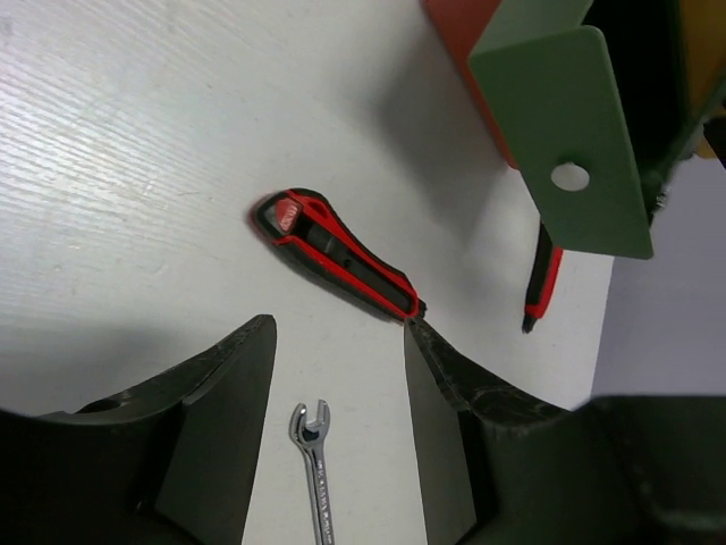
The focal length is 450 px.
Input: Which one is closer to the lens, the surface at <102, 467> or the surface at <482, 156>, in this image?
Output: That would be the surface at <102, 467>.
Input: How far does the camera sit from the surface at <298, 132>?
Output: That's 256mm.
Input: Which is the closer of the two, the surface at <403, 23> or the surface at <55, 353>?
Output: Closer: the surface at <55, 353>
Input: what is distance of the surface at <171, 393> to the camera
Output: Approximately 83mm.
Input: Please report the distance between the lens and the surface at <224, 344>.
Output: Close to 116mm.
